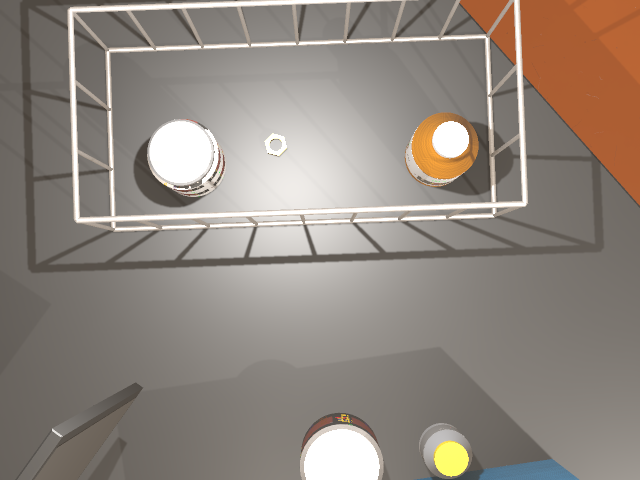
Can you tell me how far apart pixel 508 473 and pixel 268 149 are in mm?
379

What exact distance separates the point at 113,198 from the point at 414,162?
297mm

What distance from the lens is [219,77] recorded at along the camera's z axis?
1.28m

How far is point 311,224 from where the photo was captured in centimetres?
127.4

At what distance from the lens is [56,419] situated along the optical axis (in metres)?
1.27

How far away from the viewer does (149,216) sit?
1.08 metres

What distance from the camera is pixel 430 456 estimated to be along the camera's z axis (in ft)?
3.92

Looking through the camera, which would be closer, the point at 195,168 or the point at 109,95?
the point at 195,168

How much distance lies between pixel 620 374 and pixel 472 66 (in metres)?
0.33

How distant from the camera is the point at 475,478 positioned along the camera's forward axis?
48.23 inches

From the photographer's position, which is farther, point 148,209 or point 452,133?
point 148,209

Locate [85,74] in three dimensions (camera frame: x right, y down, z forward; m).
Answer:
(-0.227, -0.160, 1.283)

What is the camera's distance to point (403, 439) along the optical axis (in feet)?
4.17

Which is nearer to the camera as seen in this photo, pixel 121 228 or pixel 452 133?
pixel 452 133

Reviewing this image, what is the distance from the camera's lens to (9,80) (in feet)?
4.21

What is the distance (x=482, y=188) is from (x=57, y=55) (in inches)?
16.98

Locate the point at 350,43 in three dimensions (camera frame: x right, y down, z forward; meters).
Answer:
(0.029, -0.190, 1.279)
